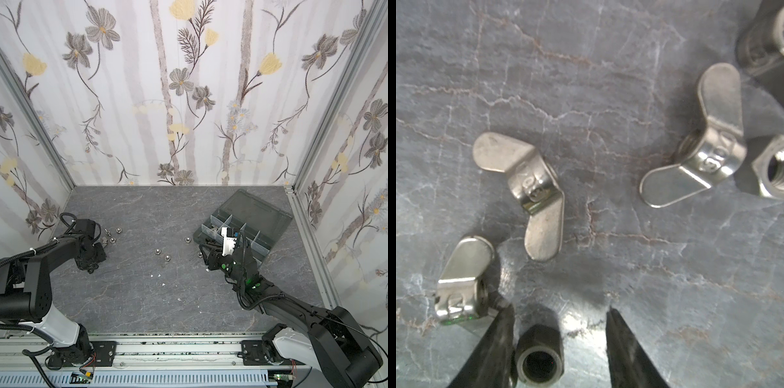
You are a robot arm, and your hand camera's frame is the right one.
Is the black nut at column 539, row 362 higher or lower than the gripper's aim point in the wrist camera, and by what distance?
Down by 2.3 centimeters
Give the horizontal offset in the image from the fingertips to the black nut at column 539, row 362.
Left by 0.8 centimeters
